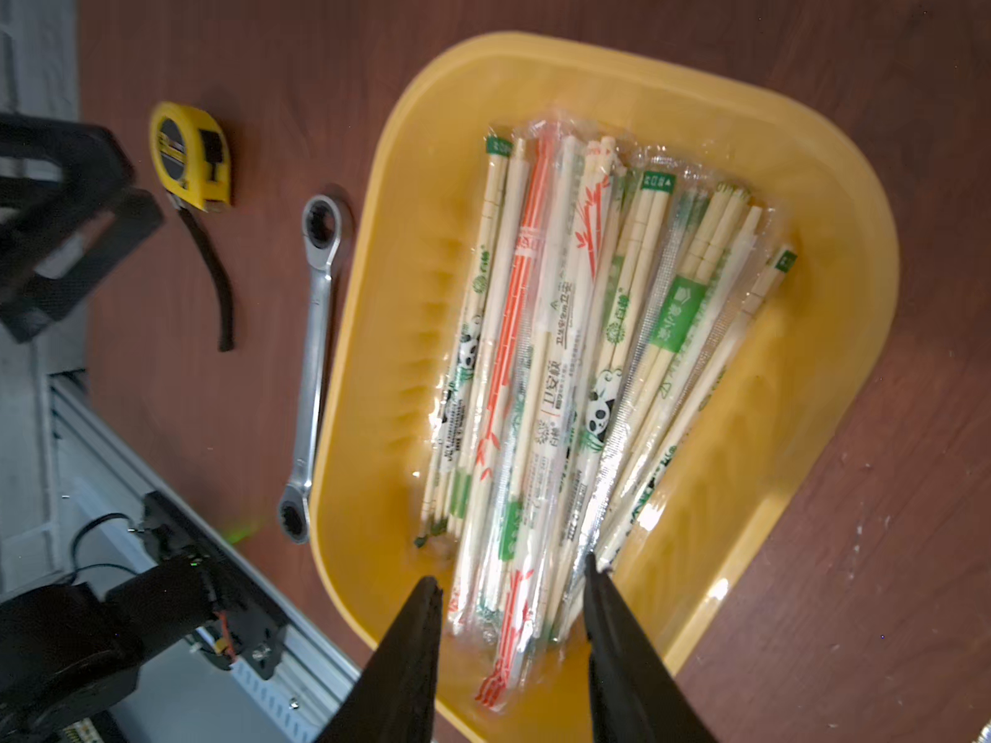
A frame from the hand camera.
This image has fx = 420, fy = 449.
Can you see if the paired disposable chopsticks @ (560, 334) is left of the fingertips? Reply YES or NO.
NO.
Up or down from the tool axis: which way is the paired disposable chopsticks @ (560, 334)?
up
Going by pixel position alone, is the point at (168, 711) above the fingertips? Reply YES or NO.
NO.
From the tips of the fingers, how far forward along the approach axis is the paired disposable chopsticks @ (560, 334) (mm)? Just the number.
102
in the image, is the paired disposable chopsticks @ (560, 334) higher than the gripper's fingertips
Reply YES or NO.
YES.
